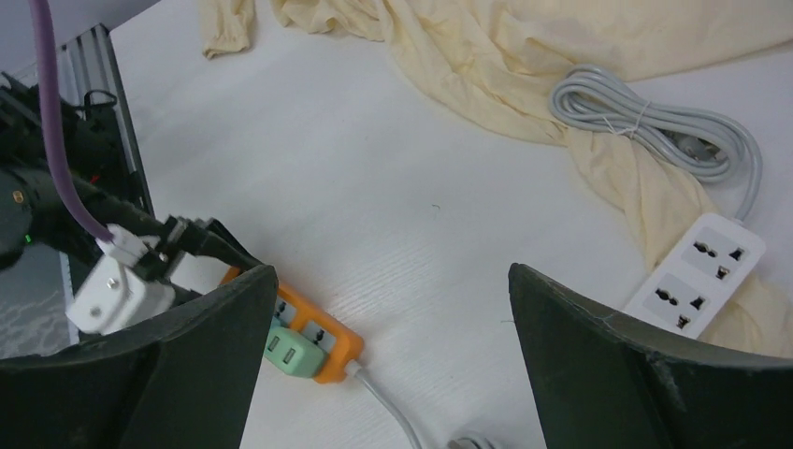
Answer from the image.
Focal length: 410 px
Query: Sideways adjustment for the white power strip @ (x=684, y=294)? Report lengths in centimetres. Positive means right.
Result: 22.3
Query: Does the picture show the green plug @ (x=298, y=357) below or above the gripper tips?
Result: below
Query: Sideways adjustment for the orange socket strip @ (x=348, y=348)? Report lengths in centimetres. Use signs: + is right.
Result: -3.9
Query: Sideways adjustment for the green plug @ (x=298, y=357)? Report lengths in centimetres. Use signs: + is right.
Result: -7.7
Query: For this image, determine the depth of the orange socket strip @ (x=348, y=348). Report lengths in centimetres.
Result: 35.5
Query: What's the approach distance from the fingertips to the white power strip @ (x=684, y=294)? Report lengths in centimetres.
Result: 7.2
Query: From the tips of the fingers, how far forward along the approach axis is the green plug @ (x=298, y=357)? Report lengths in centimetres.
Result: 4.4
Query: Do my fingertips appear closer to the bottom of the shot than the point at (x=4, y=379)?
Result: no
